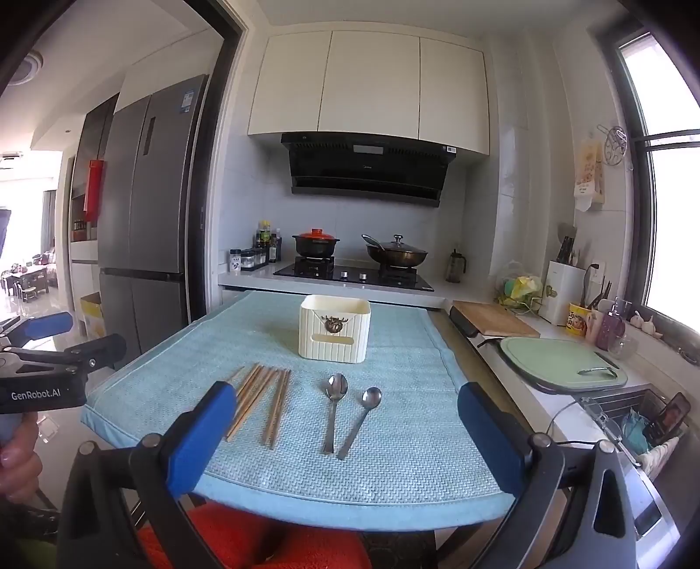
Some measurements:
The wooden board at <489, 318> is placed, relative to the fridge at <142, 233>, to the right in this shot.
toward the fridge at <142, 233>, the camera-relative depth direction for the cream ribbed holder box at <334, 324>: farther
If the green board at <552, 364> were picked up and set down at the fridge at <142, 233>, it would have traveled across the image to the left.
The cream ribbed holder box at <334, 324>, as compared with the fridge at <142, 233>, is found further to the right in the image.
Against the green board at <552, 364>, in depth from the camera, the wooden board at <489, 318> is farther.
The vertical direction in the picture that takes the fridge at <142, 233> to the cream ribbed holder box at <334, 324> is down.
